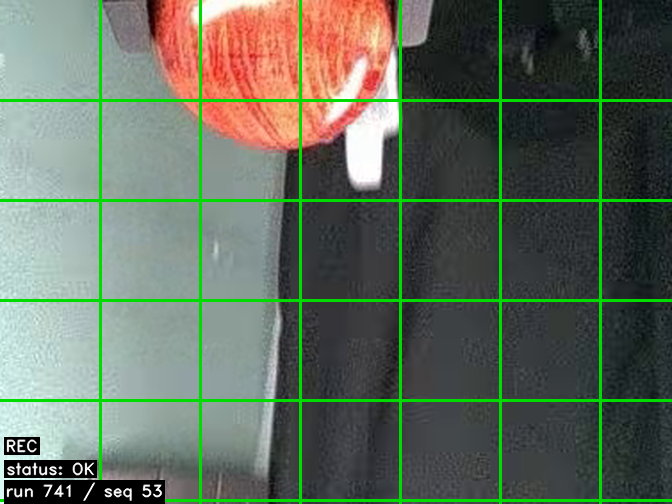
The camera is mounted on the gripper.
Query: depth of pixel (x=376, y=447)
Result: 91.9 centimeters.
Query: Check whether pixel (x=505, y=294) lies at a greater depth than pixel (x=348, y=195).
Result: Nope.
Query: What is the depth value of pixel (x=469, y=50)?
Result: 74.3 centimeters.
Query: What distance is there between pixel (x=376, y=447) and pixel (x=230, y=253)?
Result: 33.2 centimeters.
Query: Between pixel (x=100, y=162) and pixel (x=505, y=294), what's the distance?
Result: 53.0 centimeters.
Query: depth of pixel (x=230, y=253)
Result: 98.2 centimeters.
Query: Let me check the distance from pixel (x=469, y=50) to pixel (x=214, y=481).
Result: 59.8 centimeters.
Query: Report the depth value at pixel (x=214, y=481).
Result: 87.9 centimeters.
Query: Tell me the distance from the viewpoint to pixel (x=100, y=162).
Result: 85.4 centimeters.
